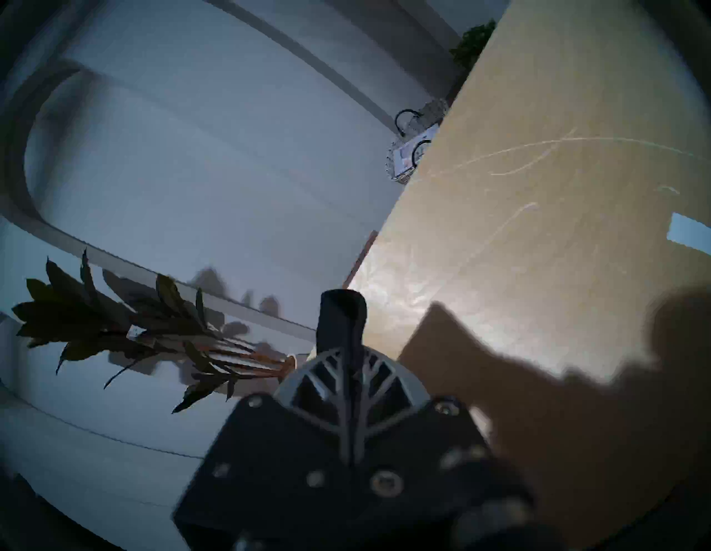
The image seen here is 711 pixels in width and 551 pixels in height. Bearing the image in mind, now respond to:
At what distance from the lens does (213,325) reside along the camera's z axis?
4.586 feet

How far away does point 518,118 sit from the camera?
7.22 inches

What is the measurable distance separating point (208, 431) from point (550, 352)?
2254 millimetres

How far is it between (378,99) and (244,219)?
106.3 cm

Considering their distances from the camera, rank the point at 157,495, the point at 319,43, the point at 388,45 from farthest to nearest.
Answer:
the point at 157,495, the point at 388,45, the point at 319,43

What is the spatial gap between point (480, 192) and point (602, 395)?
5.83 inches

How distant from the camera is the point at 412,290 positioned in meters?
0.209

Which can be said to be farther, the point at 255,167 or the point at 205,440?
the point at 205,440

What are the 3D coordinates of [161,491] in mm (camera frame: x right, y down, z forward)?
(-1380, 1579, 1555)

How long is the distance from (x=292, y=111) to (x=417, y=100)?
879 mm

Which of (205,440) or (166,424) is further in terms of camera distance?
(205,440)

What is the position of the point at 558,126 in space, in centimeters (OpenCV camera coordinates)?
(13.7, -9.8, 15.3)

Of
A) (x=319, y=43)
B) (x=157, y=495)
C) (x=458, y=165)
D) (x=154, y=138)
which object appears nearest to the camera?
(x=458, y=165)

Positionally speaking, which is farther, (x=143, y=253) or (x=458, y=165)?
(x=143, y=253)

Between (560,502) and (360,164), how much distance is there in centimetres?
152.7

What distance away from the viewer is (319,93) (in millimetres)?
1241

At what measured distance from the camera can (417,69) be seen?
156.2 cm

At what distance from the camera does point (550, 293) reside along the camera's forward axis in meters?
0.128

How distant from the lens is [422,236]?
0.223m

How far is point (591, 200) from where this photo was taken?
0.406 feet

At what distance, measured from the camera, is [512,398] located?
0.405ft

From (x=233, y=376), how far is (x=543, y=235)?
1.466m

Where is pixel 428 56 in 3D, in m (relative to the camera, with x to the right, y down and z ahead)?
(0.502, -1.413, 1.556)
